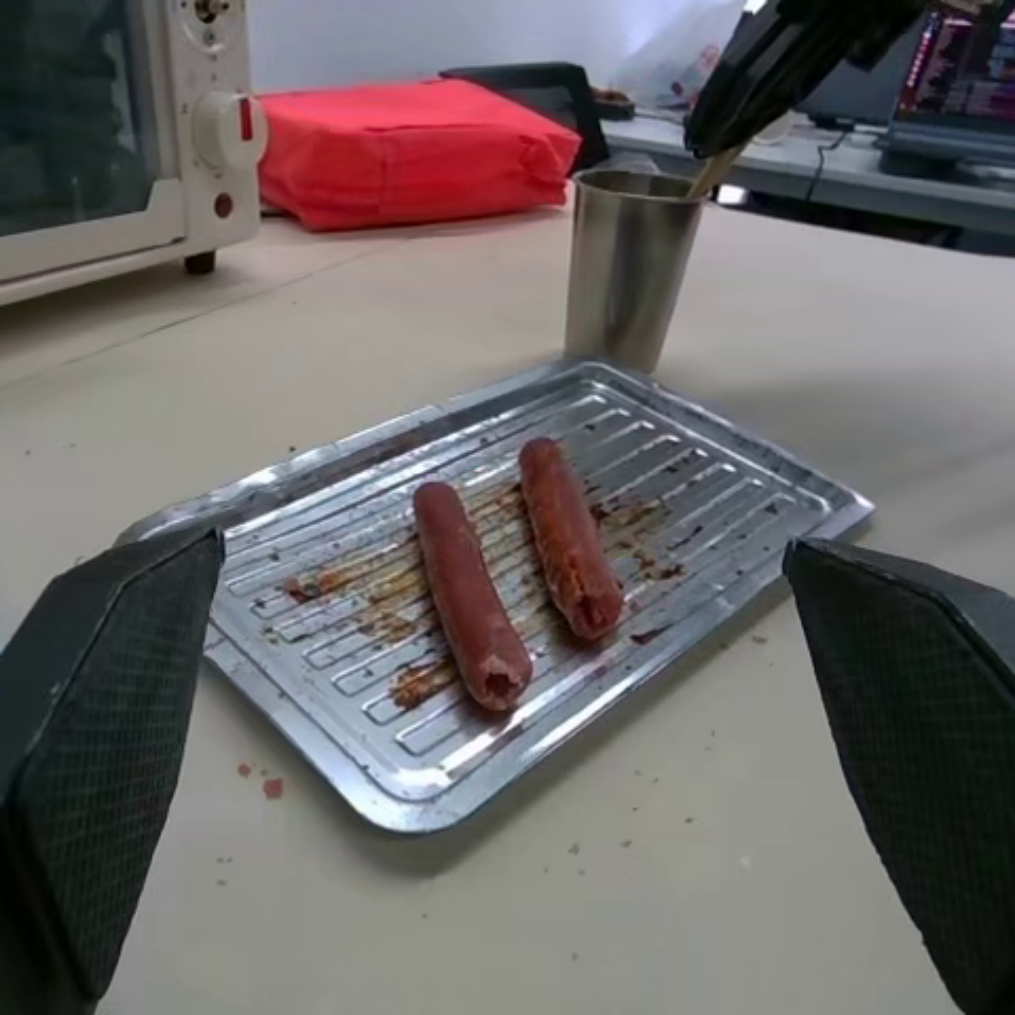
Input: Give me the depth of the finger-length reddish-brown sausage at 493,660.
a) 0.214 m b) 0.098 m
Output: a)
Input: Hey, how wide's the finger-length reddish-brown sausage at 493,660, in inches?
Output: 0.7 in
